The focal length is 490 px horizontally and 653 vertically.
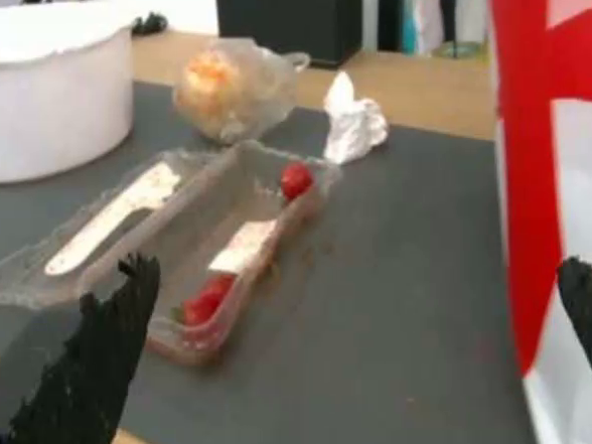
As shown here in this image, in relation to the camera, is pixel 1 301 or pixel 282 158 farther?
pixel 282 158

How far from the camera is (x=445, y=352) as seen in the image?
0.949 feet

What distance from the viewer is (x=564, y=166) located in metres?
0.19

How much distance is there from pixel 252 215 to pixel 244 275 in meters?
0.11

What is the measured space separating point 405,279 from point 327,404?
0.11 m

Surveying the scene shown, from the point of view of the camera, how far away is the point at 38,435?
74 millimetres

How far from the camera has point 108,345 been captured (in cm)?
9.5

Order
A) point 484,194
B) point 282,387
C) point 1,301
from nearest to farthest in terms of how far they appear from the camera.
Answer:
1. point 282,387
2. point 1,301
3. point 484,194

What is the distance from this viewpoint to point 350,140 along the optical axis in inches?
19.01

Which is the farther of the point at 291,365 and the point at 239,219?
the point at 239,219

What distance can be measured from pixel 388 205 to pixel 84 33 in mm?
427

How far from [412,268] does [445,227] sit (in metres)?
0.06

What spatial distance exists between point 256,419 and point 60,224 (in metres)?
0.26

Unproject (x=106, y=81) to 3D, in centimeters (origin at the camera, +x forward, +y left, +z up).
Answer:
(50.4, 18.8, 10.4)

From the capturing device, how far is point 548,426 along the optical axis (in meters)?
0.21

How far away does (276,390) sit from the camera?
0.907ft

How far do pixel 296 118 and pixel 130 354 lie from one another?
493 millimetres

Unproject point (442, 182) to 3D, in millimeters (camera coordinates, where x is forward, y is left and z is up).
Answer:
(449, -136, 27)

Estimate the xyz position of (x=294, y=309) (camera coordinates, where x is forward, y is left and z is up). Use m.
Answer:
(0.328, 0.001, -0.045)

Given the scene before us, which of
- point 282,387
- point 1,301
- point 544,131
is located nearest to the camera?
point 544,131

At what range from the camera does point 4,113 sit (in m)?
0.45

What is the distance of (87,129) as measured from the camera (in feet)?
1.63

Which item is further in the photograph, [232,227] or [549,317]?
[232,227]
